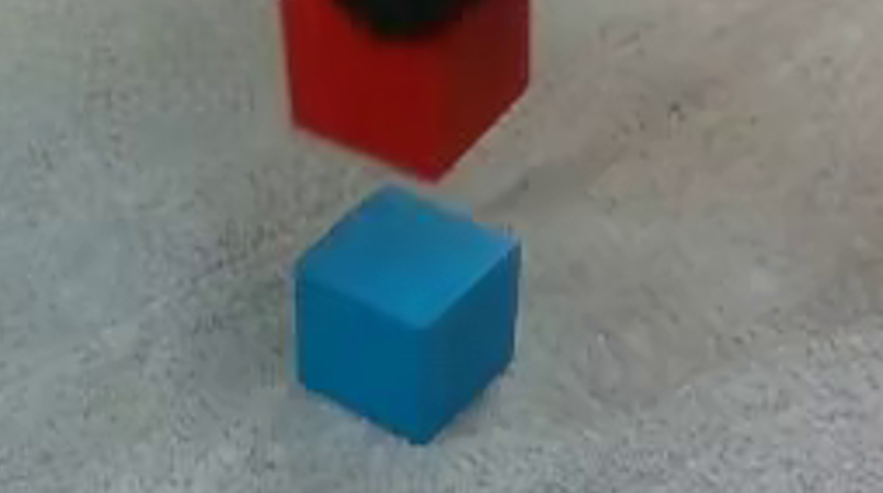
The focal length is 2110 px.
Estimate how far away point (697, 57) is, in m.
0.59
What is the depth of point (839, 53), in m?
0.59
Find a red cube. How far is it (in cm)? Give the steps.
Pixel: (408, 85)
Endpoints: (287, 69), (531, 65)
Span in pixels = √((531 − 287)² + (69 − 65)²) = 244 px
Actual span ≈ 5.3 cm
Distance from the camera = focal length × actual span / span in pixels = 2110 × 5.3 / 244 = 45.8 cm
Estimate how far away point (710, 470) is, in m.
0.48
